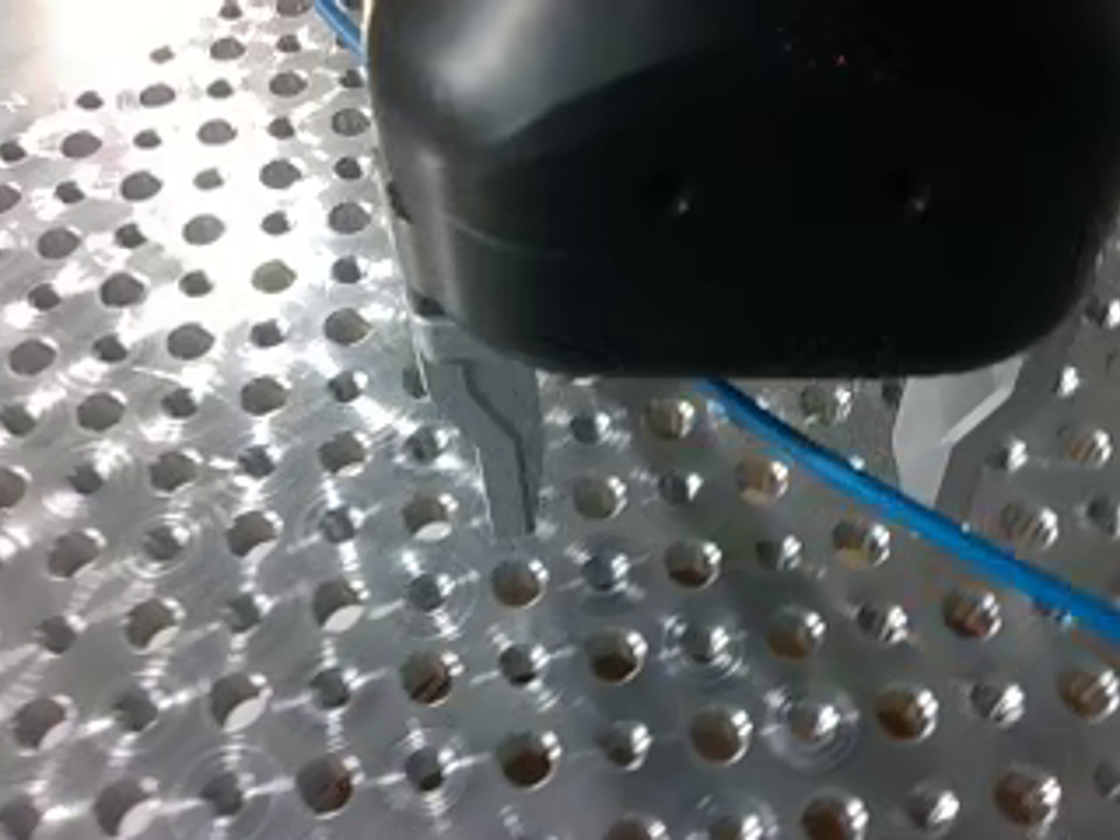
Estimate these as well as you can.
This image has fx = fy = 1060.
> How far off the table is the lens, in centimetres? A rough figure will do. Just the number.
16
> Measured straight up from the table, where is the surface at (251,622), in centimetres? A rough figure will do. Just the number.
0
